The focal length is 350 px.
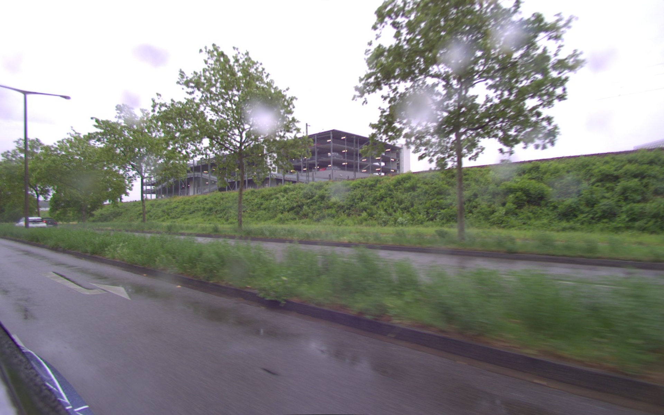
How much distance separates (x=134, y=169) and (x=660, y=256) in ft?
116

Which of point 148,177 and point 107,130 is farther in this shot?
point 148,177

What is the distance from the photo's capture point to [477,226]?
23709 millimetres

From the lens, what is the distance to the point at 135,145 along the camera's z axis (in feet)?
97.9

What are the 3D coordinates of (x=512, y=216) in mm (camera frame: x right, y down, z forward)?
(12694, 664, 23577)

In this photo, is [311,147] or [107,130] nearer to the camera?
[311,147]

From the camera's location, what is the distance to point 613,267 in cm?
885

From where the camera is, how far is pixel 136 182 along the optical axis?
3610 cm

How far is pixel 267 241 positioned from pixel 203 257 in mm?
10260

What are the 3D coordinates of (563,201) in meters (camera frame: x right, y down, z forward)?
(16.00, -0.33, 23.30)

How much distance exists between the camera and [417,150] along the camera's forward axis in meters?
17.4

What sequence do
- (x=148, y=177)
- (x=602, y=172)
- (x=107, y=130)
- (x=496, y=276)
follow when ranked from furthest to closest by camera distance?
(x=148, y=177) > (x=107, y=130) > (x=602, y=172) > (x=496, y=276)

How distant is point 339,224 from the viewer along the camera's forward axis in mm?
31707

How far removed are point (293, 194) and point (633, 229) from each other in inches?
1370

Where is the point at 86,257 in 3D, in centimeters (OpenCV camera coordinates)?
(-843, 174, 1212)

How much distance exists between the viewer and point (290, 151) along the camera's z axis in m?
21.7

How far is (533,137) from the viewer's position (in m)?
12.2

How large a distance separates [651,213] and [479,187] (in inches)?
432

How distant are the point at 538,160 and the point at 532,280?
23947 millimetres

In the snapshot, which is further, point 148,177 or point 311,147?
point 148,177

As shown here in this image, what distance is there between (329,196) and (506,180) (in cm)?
1838

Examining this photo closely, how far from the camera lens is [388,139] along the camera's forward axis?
16.7 m

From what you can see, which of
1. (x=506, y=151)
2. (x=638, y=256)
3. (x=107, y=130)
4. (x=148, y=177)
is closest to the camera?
(x=638, y=256)
